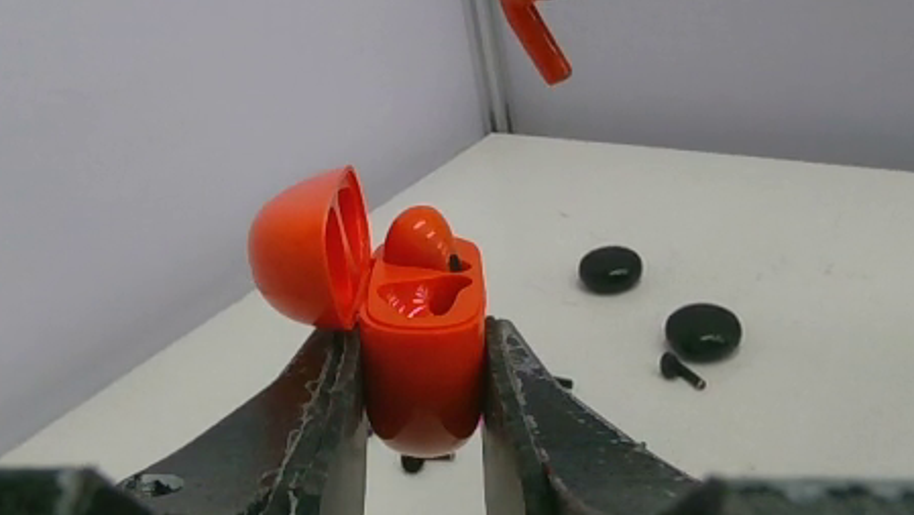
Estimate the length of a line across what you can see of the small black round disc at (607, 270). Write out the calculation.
Real span ≈ 4.8 cm
Edges: (579, 270), (642, 270)
Apparent span = 642 - 579 = 63 px
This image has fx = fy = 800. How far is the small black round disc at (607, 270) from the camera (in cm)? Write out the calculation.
Depth = focal length * real span / apparent span = 800 * 4.8 / 63 = 61.0 cm
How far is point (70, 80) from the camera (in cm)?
60.9
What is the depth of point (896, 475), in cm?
41.3
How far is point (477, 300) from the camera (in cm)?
13.0
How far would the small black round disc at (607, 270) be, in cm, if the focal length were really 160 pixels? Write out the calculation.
Depth = focal length * real span / apparent span = 160 * 4.8 / 63 = 12.2 cm
